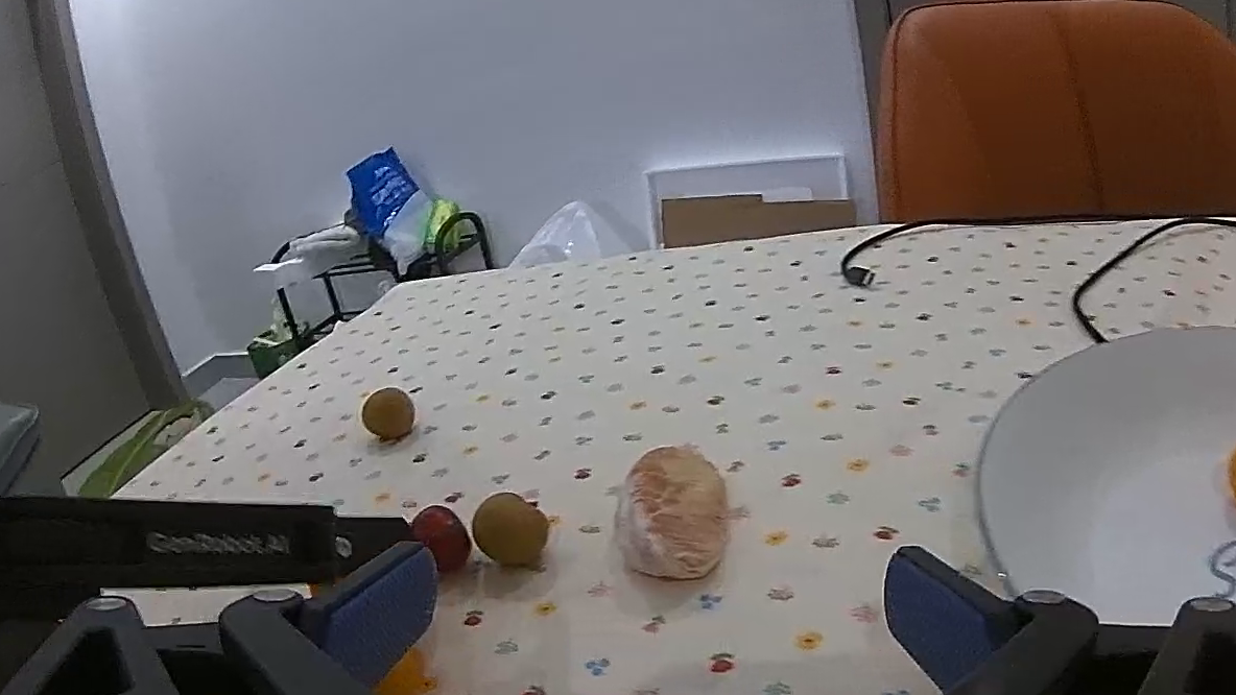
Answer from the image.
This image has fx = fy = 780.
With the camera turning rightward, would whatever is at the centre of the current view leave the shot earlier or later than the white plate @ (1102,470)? Earlier.
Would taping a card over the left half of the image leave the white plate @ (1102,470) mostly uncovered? Yes.
